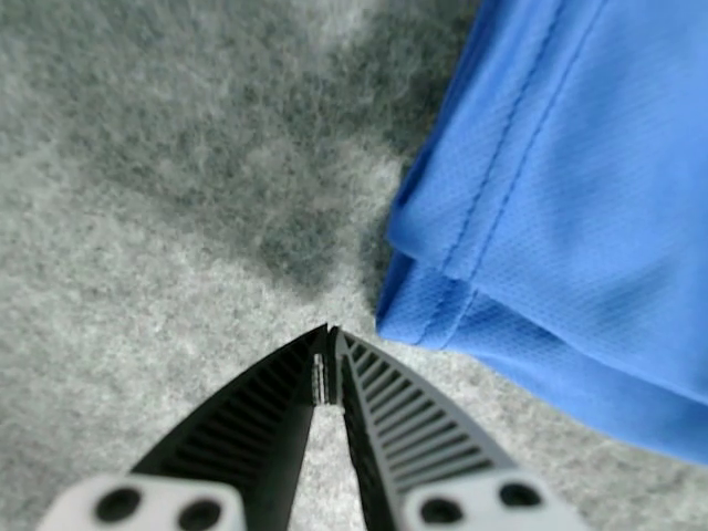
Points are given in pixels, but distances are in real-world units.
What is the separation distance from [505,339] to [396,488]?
0.205 ft

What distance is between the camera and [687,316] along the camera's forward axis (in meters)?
0.126

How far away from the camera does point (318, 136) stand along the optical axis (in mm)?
120

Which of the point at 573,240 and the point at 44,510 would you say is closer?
the point at 573,240

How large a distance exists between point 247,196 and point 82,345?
0.064m

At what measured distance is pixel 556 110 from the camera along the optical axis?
112 millimetres

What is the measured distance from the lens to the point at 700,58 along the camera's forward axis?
0.357 feet

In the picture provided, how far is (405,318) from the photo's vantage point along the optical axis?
12.6 cm

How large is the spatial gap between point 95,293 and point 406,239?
0.084 metres

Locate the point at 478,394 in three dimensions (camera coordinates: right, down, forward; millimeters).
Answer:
(36, 36, 143)

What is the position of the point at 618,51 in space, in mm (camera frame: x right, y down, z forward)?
(57, -46, 108)

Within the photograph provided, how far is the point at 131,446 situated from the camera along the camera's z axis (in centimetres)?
15.1

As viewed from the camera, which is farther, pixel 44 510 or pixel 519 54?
pixel 44 510

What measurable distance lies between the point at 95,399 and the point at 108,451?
0.72 inches

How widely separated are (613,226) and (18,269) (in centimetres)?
15.0

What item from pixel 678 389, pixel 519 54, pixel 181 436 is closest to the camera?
pixel 181 436

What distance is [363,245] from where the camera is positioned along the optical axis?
0.129m

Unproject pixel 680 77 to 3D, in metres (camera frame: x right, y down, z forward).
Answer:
(0.072, -0.042, 0.110)

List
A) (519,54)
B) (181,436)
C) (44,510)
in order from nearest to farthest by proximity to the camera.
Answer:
(181,436) → (519,54) → (44,510)

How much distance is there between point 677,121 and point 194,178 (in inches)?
4.46

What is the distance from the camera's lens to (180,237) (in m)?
0.129

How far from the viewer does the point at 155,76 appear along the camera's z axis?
0.381 feet

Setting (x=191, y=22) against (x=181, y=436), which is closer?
(x=181, y=436)
